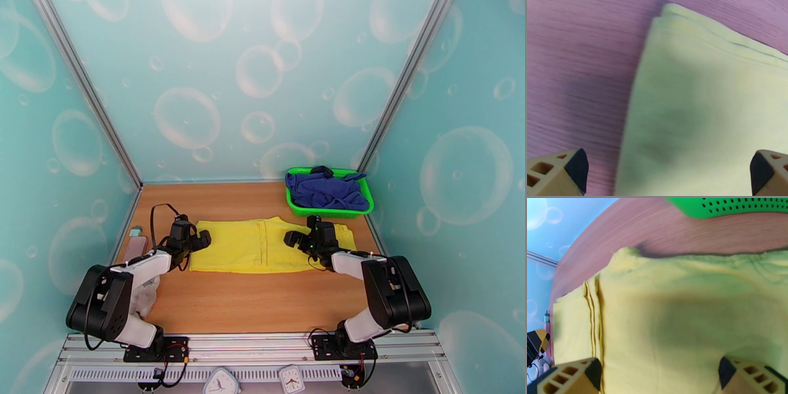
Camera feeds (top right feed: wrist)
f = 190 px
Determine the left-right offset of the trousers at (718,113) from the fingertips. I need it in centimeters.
Right 3.7 cm.
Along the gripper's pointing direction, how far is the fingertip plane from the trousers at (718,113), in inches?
2.5 in.
